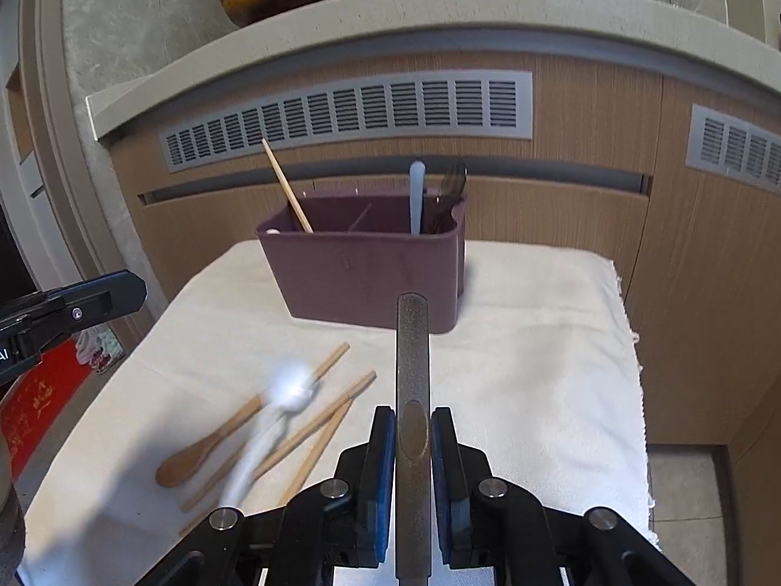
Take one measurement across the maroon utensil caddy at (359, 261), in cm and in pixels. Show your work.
True size: about 12.8 cm
Edge pixels: (353, 323), (366, 192)
Size in the image = sqrt((366 - 353)^2 + (323 - 192)^2) = 132 px
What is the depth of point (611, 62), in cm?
26.7
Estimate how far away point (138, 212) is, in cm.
58.8
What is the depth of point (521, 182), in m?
0.39
